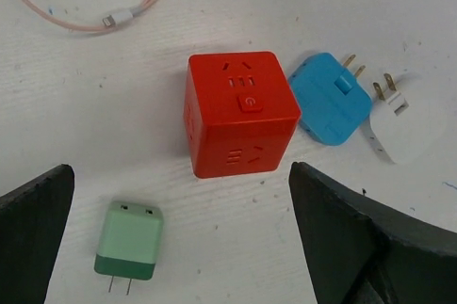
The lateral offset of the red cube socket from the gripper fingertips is 3 centimetres right.
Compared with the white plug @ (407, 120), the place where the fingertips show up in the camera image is lower.
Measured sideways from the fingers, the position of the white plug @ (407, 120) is 18 centimetres right.
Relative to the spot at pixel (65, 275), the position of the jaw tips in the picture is higher.
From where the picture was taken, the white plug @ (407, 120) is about 30 centimetres away.
